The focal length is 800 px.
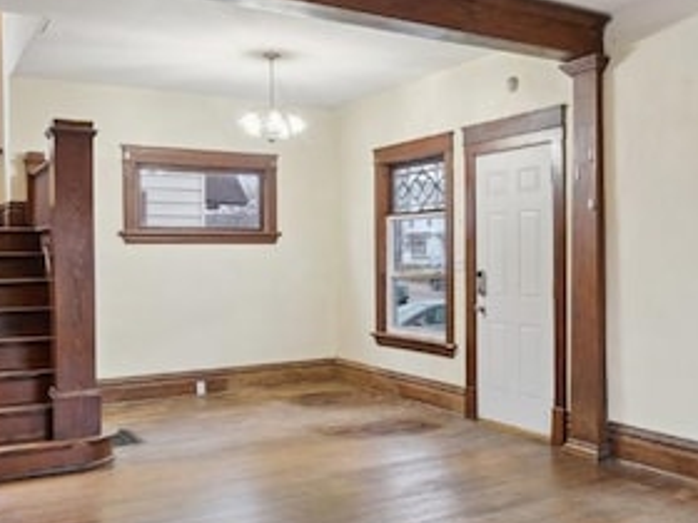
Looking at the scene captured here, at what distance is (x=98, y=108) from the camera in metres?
6.80

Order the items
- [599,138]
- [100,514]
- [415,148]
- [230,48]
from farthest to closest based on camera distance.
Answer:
[415,148] > [230,48] > [599,138] > [100,514]

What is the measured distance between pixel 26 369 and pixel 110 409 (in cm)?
144

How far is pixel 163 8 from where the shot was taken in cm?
465

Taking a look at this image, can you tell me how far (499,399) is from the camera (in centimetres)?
565

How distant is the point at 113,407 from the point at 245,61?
2928mm

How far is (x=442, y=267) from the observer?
21.4ft

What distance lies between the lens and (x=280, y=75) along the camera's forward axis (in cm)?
639

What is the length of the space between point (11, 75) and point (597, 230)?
15.5 feet

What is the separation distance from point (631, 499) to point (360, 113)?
4548 mm

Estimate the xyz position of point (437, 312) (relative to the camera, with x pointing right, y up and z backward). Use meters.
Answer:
(0.75, -0.42, -6.62)

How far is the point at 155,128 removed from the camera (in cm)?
698

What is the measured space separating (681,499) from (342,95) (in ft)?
15.1

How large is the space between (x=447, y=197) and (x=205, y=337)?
8.19ft

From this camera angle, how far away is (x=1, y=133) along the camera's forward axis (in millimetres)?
7422

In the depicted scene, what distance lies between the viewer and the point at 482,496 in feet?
13.3

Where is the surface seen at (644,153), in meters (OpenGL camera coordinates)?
(1.68, 0.62, -4.42)

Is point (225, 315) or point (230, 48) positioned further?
point (225, 315)

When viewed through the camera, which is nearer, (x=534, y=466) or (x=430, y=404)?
(x=534, y=466)

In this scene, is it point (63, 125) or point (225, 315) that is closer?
point (63, 125)

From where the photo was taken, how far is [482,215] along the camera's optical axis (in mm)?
5875

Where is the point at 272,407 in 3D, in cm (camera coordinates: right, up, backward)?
(-58, -116, -647)

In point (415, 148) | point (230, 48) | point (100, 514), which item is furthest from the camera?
point (415, 148)
